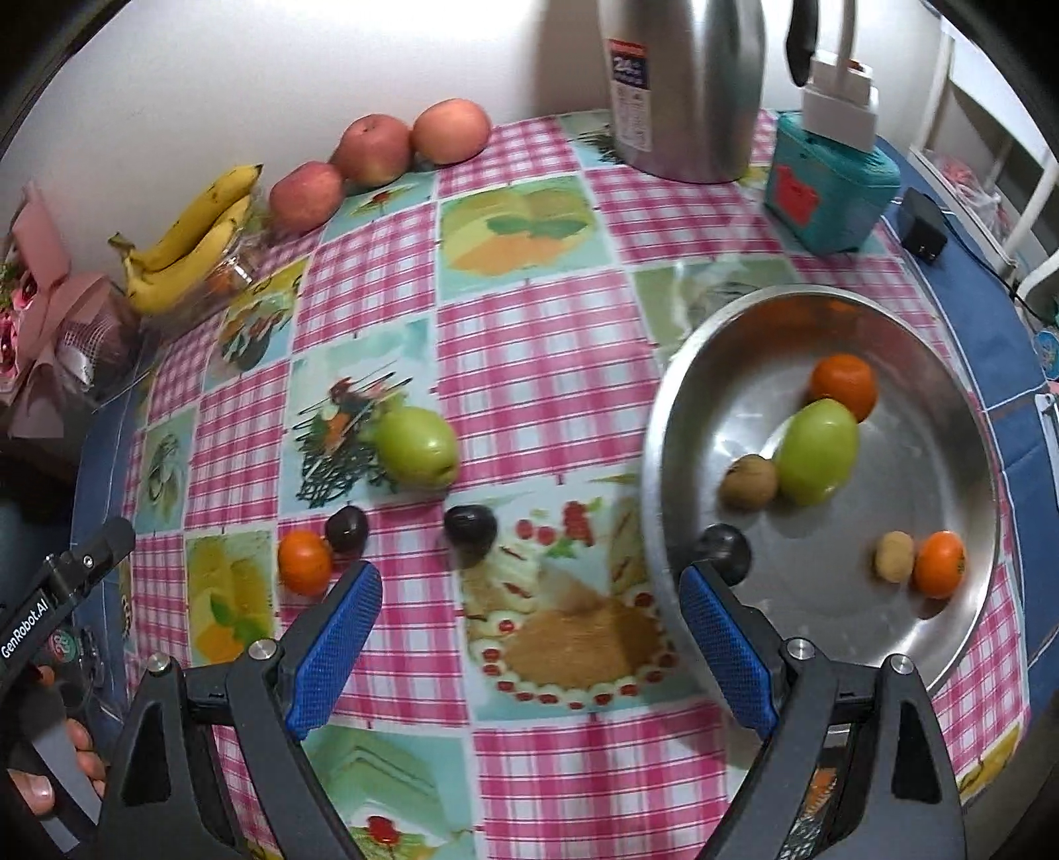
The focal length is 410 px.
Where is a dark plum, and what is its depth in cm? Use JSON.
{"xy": [727, 544], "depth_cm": 15.8}
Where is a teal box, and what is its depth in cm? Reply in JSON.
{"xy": [831, 196], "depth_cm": 16.2}
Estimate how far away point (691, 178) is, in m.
0.250
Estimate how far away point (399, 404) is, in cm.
23.5
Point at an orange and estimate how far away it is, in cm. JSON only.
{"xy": [305, 563], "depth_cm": 18.7}
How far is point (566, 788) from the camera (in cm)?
15.0
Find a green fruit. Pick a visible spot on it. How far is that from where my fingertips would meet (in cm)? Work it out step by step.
Where the fingertips would meet: at (531, 567), depth ≈ 12.9 cm
Green fruit: at (417, 447), depth ≈ 18.6 cm
Ahead = object depth - fingertip depth = 18.6 - 12.9 = 5.7 cm
Right of the fingertips ≈ -5.3 cm
Down from the fingertips ≈ -4.0 cm
Distance = √(ahead² + right² + down²) = √(5.7² + (-5.3)² + (-4.0)²) = 8.8 cm
